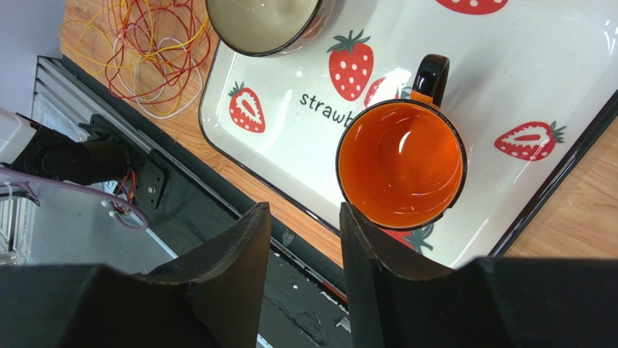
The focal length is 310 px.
To end up at the mug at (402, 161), should the tray at (531, 48) be nudged left or right?
left

Can you tell me which way the gripper should slide sideways to avoid the beige bowl at (265, 27)?
right

To get the tray at (531, 48) onto the mug, is the required image direction down or up?
down

To get the beige bowl at (265, 27) onto the mug, is the required image direction down or up?
down

